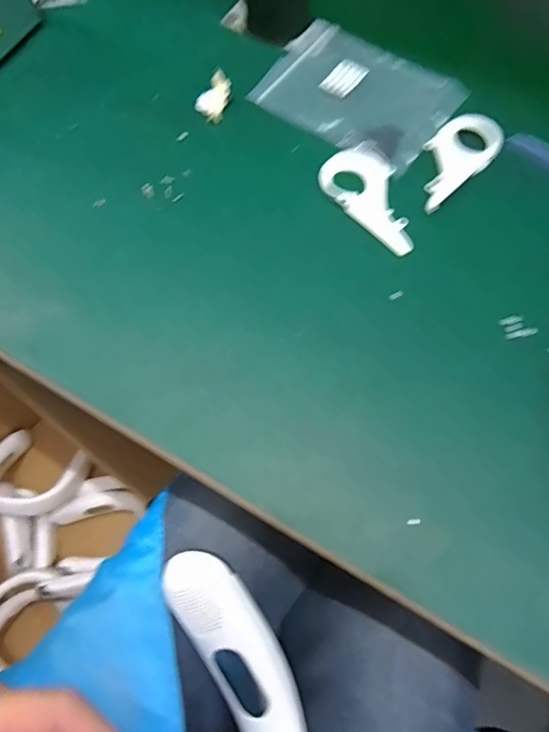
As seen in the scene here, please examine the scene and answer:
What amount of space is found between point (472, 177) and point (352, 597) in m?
0.328

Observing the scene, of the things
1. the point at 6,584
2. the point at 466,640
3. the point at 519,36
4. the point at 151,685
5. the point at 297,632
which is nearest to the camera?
the point at 466,640

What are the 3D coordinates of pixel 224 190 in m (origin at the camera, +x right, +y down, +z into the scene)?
(-0.038, -0.136, 0.361)

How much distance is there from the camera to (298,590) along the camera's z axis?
0.407 meters

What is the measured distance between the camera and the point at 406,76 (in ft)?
1.271

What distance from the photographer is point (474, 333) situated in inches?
13.03

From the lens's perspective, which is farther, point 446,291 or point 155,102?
point 155,102

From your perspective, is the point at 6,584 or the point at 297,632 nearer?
the point at 297,632

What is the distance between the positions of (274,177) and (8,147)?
225mm

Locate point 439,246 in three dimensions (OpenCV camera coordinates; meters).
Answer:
(0.119, -0.086, 0.337)

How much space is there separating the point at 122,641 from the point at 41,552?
728 millimetres

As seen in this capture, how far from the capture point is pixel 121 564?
38.2 cm

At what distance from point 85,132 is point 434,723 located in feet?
1.737

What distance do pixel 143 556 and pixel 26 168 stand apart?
0.330 meters

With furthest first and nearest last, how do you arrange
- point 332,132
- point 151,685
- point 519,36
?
1. point 519,36
2. point 332,132
3. point 151,685

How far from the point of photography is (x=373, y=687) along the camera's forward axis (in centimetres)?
34.7

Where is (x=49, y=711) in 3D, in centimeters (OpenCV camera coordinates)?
(-9.6, 14.7, 19.9)

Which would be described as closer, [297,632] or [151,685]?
[151,685]

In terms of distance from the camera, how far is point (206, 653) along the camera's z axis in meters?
0.331

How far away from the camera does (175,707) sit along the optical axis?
1.088 ft

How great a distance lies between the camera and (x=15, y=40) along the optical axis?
0.425 meters

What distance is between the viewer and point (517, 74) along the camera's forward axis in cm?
56.2

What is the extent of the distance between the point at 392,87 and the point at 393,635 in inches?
16.97
